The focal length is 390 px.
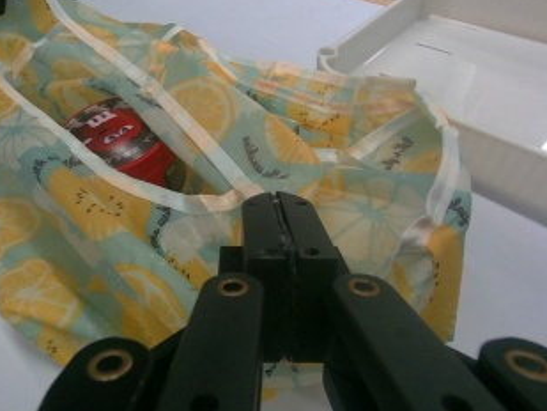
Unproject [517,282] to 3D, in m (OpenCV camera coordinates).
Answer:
(0.134, 0.042, 0.222)

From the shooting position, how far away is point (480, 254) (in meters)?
0.234

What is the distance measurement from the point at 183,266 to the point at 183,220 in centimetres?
1.8

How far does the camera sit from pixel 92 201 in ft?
0.490

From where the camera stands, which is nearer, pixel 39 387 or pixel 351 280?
pixel 351 280

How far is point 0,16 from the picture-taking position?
0.759 ft

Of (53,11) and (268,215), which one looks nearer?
(268,215)

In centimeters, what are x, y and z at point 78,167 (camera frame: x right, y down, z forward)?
(-8.4, -1.6, 15.9)

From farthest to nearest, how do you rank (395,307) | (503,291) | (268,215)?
(503,291)
(268,215)
(395,307)

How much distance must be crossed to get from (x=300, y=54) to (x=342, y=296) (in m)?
0.350

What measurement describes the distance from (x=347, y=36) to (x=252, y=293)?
0.981 ft

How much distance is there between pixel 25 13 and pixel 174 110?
13.9cm

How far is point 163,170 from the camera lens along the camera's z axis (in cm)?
19.7

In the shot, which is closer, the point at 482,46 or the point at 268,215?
the point at 268,215

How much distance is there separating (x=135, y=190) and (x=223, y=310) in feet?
0.325

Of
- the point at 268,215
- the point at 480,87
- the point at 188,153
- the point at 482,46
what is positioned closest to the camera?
the point at 268,215

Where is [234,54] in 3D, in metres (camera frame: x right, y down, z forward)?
(-0.039, -0.152, 0.384)

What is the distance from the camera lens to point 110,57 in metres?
0.218

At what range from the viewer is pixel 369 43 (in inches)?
13.53

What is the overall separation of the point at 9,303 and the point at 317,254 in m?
0.192

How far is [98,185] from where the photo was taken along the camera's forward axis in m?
0.152

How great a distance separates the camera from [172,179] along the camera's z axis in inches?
7.81

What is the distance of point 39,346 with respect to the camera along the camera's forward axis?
0.191m
